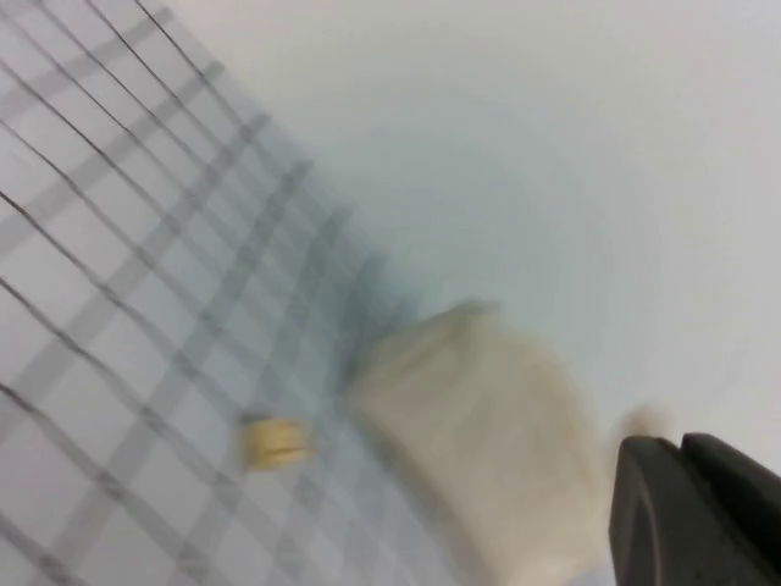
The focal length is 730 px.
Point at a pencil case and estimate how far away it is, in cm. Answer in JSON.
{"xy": [489, 440], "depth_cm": 45.8}
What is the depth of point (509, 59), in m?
0.55
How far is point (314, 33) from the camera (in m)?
0.56
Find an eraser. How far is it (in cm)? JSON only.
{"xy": [273, 442], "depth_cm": 35.9}
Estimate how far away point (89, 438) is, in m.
0.28
